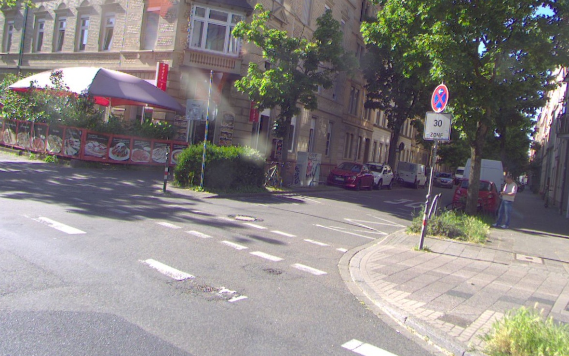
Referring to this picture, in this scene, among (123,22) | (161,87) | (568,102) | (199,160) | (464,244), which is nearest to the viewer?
(464,244)

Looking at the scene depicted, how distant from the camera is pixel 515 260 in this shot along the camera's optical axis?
8881 mm

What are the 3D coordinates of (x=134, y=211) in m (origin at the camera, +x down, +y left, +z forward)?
(0.61, 2.95, 9.62)

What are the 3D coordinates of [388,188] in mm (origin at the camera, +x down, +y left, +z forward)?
(691, -6899, 31140)

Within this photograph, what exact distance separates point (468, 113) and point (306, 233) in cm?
763

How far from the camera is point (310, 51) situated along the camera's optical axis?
18.1 metres

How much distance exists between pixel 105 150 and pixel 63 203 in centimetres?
796

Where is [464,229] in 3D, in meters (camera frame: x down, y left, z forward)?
(1.23, -4.44, 11.59)

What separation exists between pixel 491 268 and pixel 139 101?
50.6 feet

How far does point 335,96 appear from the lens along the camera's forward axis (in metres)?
34.3

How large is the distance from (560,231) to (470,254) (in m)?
8.59

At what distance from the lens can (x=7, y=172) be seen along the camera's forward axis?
13365 millimetres

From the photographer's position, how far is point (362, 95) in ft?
128

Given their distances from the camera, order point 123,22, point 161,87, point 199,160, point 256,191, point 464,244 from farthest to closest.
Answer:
point 123,22
point 161,87
point 256,191
point 199,160
point 464,244

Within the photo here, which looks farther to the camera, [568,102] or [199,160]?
[568,102]

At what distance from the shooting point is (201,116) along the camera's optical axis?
14170 millimetres

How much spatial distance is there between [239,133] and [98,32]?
33.2 feet

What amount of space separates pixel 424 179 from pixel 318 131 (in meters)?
12.9

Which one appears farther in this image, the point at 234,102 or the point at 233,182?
the point at 234,102

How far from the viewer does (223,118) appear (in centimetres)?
2282

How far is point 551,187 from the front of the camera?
36.2 meters

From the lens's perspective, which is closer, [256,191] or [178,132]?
[256,191]

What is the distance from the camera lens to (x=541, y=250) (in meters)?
10.5
